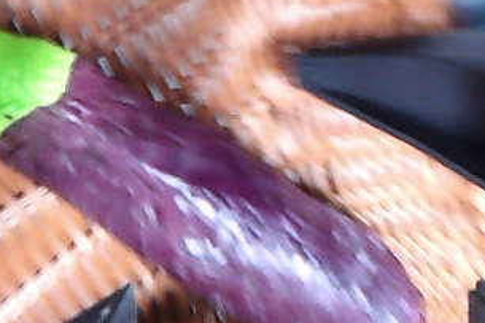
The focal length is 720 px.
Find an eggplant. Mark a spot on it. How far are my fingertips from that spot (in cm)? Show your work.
Where the fingertips would meet: pixel (302, 308), depth ≈ 13.3 cm
Eggplant: pixel (282, 263), depth ≈ 19.8 cm
Forward = object depth - fingertip depth = 19.8 - 13.3 = 6.5 cm
Right of the fingertips ≈ -0.6 cm
Down from the fingertips ≈ 0.1 cm
Total distance = sqrt(forward^2 + right^2 + down^2) = sqrt(6.5^2 + (-0.6)^2 + 0.1^2) = 6.5 cm
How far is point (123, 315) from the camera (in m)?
0.103
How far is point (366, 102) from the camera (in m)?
0.193
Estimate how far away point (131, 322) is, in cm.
11.0
